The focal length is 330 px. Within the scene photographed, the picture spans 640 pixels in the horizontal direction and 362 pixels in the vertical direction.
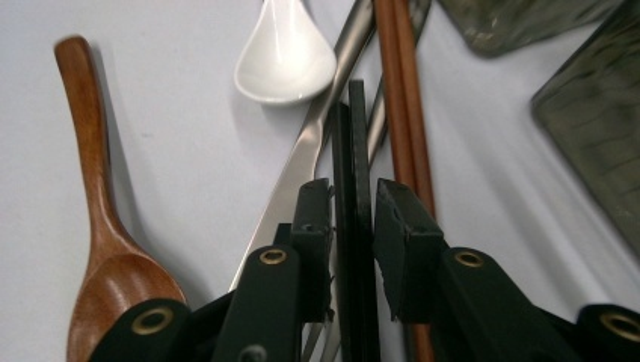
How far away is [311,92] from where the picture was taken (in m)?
0.12

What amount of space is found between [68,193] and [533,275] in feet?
0.60

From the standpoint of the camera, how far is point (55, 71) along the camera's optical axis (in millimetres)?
162

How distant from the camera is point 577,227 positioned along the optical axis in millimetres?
118

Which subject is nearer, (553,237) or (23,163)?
(553,237)

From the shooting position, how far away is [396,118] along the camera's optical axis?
13.1 cm

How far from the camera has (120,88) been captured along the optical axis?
155mm

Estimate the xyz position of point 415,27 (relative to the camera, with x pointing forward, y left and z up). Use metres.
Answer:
(0.155, -0.046, 0.073)

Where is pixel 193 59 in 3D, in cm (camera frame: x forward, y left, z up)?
(15.9, 6.1, 5.9)

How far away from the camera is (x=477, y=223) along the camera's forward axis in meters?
0.12

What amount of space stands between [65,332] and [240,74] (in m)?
0.12

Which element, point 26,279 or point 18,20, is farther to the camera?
point 18,20

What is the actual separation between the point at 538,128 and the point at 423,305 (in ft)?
0.34

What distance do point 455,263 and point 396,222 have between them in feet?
0.05

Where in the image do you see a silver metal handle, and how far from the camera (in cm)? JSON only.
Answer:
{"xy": [302, 165], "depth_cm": 13.1}

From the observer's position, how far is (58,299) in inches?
4.69

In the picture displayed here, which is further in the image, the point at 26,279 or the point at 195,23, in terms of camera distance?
the point at 195,23

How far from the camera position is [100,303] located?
105 mm
